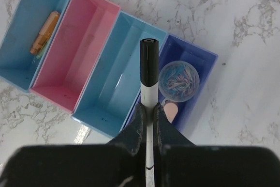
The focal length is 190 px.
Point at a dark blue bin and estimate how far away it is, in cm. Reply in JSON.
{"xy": [193, 58], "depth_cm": 31.8}
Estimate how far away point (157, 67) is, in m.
0.124
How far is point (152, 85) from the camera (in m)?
0.128
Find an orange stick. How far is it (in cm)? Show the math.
Location: (44, 39)
Opposite edges: (33, 54), (57, 12)
Apparent size = √((57 − 33)² + (54 − 12)²) = 48 px
Actual size ≈ 8.4 cm
Depth = focal length × actual size ÷ apparent size = 190 × 8.4 ÷ 48 = 33.2 cm
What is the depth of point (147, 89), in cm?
12.9
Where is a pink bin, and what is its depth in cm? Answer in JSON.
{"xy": [72, 54], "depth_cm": 32.9}
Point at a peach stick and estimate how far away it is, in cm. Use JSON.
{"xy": [170, 110], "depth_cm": 28.5}
